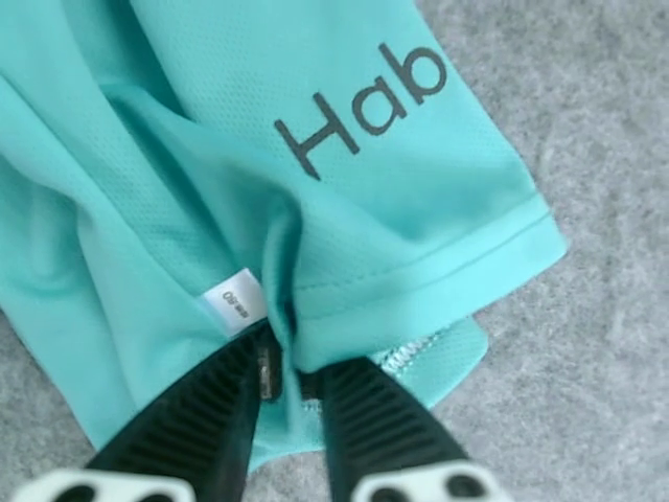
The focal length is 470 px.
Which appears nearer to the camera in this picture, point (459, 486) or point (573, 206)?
point (459, 486)

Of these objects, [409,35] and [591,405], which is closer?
[409,35]

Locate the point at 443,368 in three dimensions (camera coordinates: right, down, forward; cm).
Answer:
(3.4, 3.5, 13.7)

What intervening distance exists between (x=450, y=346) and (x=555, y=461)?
62 millimetres

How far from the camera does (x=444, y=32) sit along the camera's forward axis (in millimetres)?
139

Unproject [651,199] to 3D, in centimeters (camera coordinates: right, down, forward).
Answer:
(10.2, -1.5, 15.0)

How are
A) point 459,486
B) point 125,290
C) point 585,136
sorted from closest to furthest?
point 459,486 < point 125,290 < point 585,136

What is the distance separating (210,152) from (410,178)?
5.3cm

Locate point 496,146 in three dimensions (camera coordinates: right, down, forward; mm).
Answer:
(47, -27, 131)

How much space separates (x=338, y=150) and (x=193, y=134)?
0.038 metres

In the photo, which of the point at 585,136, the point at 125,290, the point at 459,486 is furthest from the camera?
the point at 585,136

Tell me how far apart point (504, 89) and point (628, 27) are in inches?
1.68

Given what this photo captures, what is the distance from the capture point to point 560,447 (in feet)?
0.519

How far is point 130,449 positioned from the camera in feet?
0.269

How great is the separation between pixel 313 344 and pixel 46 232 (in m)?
0.077

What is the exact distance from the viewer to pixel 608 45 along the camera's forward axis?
14.3 centimetres

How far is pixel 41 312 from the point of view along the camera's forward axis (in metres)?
0.128

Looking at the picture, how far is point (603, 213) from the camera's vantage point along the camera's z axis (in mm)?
150

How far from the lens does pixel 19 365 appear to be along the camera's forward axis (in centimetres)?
14.4

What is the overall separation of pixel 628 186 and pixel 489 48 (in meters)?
0.062

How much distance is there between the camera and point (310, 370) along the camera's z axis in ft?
0.390

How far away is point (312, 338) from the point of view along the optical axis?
0.118m

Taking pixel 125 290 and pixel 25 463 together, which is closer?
pixel 125 290
